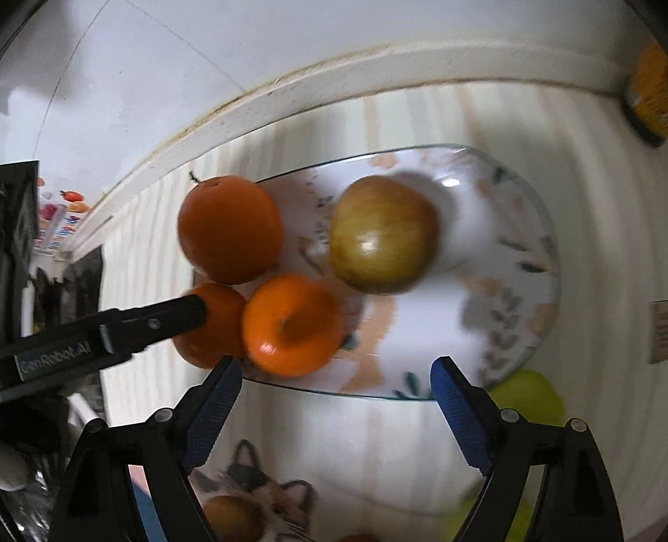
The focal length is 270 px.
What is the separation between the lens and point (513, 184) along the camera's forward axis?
5.39 inches

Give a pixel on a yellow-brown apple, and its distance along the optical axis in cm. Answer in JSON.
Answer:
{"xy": [383, 234], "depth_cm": 12.4}

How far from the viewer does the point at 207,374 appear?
246 mm

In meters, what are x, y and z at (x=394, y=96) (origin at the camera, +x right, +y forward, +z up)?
(0.055, 0.211, 0.163)

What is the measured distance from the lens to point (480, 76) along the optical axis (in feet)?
0.576

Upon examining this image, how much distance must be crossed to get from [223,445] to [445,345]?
242 millimetres

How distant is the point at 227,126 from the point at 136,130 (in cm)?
13.3

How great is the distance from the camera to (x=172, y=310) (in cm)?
12.0

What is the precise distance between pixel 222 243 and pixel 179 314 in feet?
0.189

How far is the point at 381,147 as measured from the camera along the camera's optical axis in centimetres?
20.8

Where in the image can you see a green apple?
[528,398]

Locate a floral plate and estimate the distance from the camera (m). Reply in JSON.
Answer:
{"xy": [513, 269], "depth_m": 0.144}

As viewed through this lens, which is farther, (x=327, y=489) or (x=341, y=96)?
(x=341, y=96)

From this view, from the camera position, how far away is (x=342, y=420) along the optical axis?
18.3cm

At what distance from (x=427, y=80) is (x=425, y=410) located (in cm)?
27.8

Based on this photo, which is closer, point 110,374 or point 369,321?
point 369,321

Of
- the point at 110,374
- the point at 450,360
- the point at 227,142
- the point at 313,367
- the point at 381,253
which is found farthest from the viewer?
the point at 110,374

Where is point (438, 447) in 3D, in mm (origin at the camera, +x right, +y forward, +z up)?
(74, 152, -124)

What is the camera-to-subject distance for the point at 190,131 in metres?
0.265

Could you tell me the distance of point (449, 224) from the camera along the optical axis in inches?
6.67
